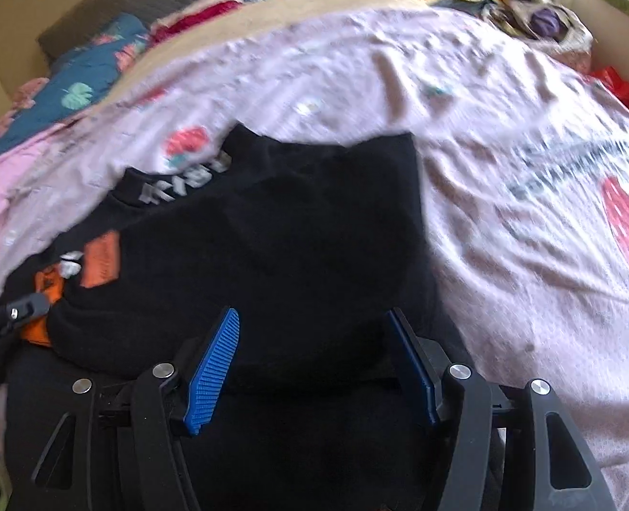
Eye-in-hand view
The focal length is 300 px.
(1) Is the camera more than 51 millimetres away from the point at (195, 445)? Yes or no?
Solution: yes
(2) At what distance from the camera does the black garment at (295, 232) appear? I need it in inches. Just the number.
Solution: 7
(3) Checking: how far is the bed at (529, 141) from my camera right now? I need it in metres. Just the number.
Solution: 0.19
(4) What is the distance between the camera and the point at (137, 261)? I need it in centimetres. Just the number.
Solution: 20
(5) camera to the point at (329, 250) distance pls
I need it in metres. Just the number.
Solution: 0.16
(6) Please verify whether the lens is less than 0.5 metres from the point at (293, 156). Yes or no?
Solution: yes
